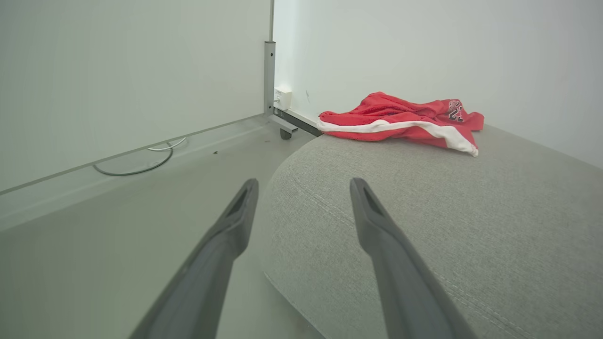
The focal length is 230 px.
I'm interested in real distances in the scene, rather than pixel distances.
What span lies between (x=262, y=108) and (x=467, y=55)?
2.496ft

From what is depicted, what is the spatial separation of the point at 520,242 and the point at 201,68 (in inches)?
34.70

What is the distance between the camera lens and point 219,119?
883mm

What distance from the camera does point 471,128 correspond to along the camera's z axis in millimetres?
440

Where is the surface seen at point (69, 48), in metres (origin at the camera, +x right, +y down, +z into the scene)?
(-0.542, -0.301, 0.485)

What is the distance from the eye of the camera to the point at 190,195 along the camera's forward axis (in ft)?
2.174

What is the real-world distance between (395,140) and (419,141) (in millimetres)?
39

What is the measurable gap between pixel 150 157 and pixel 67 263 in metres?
0.439

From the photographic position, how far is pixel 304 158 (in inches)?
14.13

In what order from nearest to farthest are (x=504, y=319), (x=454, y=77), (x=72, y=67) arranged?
(x=504, y=319) → (x=72, y=67) → (x=454, y=77)

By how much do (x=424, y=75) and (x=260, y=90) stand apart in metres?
0.626

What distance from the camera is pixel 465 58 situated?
0.638 m

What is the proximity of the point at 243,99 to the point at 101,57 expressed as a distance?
0.467 m

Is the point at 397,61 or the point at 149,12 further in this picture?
the point at 397,61

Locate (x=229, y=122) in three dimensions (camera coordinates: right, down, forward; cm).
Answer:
(-30.0, -22.9, 92.7)

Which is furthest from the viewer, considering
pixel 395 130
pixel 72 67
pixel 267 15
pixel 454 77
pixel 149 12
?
pixel 267 15

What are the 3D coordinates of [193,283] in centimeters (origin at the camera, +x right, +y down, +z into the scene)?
(-3.1, 3.0, 6.3)

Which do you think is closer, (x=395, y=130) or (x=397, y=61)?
(x=395, y=130)

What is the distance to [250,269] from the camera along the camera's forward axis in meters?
0.460

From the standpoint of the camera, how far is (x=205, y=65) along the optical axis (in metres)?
0.745

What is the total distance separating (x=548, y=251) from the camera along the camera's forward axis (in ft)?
0.764

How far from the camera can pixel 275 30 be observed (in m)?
1.035

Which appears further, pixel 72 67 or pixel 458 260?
pixel 72 67
